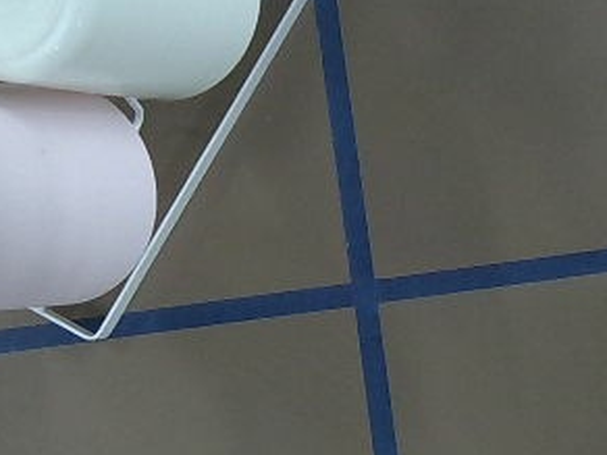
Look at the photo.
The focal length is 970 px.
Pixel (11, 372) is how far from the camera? Estimated at 42.2cm.
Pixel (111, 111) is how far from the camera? Estimated at 32.1cm.
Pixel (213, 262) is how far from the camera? Estimated at 41.8cm.
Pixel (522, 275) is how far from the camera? Estimated at 40.3cm.
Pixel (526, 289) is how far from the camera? Estimated at 40.2cm.
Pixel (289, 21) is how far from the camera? Estimated at 42.1cm.
